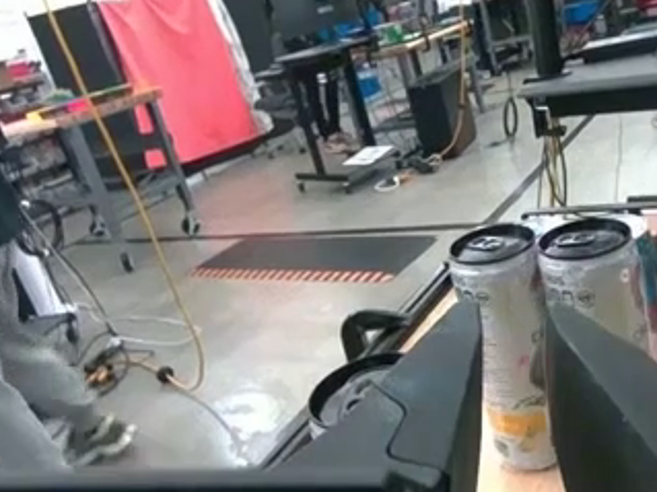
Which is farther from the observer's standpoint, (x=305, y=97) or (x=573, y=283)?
(x=305, y=97)

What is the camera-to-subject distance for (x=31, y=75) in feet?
16.37

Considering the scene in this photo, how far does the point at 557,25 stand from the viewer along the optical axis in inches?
44.21

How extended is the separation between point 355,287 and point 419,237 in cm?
50.1

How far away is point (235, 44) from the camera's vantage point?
5.83 meters

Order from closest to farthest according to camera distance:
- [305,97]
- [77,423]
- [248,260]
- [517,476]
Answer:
1. [517,476]
2. [77,423]
3. [248,260]
4. [305,97]

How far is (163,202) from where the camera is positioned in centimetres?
539.0

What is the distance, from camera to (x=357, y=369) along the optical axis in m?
0.31

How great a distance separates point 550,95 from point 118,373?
2.41 meters

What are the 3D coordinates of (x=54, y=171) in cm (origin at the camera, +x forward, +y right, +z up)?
(465.6, -172.5, 48.5)

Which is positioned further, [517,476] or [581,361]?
[517,476]

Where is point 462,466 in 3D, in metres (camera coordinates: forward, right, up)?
(0.067, 0.014, -0.022)

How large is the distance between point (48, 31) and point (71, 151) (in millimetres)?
1121

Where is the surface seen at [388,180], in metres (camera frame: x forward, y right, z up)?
(4.484, 0.411, 0.443)

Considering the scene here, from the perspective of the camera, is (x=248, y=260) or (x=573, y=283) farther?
(x=248, y=260)

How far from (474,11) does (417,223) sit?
2321 mm

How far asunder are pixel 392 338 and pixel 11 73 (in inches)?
193.71

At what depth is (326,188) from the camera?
15.589 ft

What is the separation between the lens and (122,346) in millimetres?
3247

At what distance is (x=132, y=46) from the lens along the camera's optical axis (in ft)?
17.53

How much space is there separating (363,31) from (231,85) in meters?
1.84

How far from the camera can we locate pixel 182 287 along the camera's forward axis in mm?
3788

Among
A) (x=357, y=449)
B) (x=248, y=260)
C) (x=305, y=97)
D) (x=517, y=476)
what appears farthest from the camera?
(x=305, y=97)
